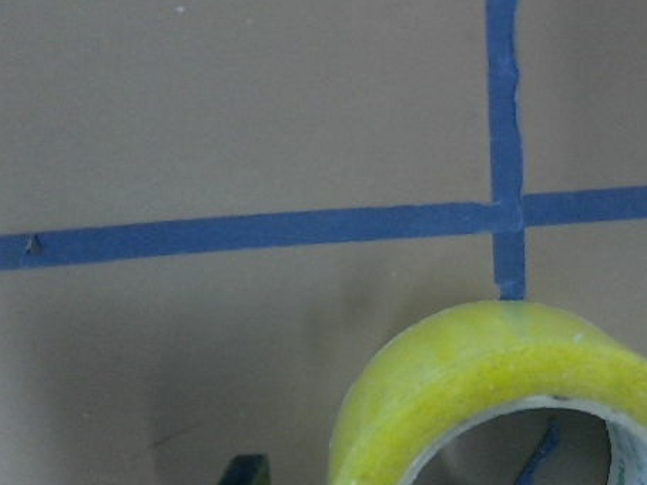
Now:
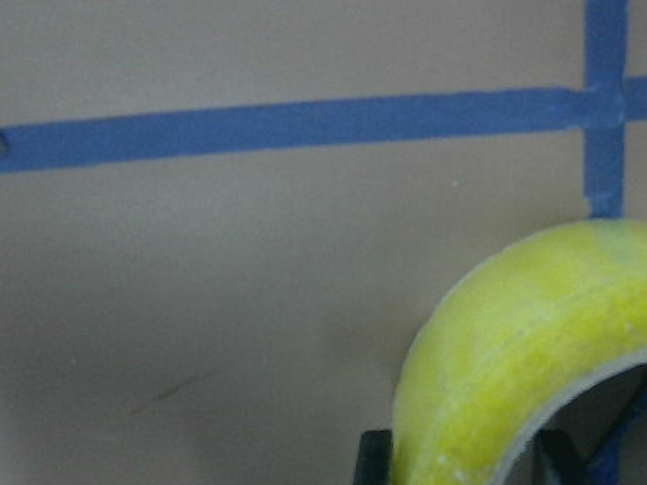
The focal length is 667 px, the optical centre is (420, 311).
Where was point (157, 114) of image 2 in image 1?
[160, 223]
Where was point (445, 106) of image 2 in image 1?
[384, 216]
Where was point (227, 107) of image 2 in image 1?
[215, 217]
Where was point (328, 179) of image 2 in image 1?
[293, 271]
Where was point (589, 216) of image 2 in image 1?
[498, 298]
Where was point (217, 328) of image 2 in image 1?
[203, 388]
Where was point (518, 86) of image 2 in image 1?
[440, 201]
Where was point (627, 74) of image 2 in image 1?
[524, 192]
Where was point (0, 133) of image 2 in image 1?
[36, 237]
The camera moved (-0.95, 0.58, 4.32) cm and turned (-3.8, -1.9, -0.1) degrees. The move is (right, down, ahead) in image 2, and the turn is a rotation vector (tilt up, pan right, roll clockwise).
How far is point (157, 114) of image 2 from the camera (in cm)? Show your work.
Match in image 1: (160, 223)
Lens distortion: small
With the camera's turn undone = (160, 223) rotated by (3.8, 1.9, 0.1) degrees = (183, 178)
Shift in y = 178 − 114 = 64 px
Pixels from centre = 178 − 311 = -133 px
Depth = (focal length × move down − pixels from centre × move ahead) ÷ shift = (667 × 0.58 − (-133) × 4.32) ÷ 64 = (386.86 − (-574.56)) ÷ 64 = 961.42 ÷ 64 = 15.0 cm
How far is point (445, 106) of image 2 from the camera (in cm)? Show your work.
Match in image 1: (384, 216)
Lens distortion: small
With the camera's turn undone = (384, 216) rotated by (3.8, 1.9, 0.1) degrees = (406, 170)
Shift in y = 170 − 106 = 64 px
Pixels from centre = 170 − 311 = -141 px
Depth = (focal length × move down − pixels from centre × move ahead) ÷ shift = (667 × 0.58 − (-141) × 4.32) ÷ 64 = (386.86 − (-609.12)) ÷ 64 = 995.98 ÷ 64 = 15.6 cm
